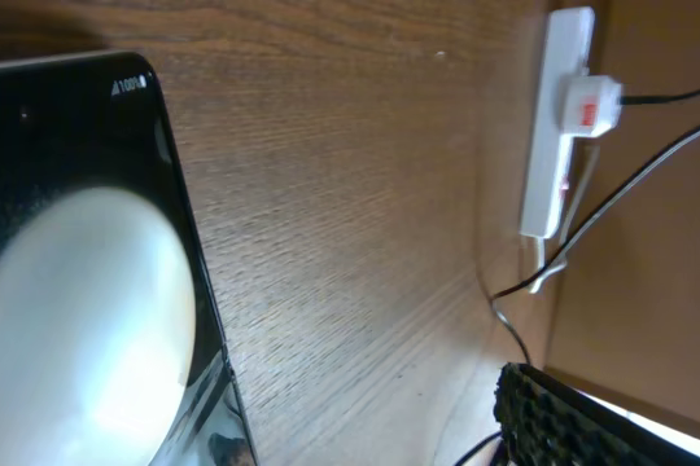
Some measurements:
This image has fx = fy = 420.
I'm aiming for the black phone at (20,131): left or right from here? Hmm, left.
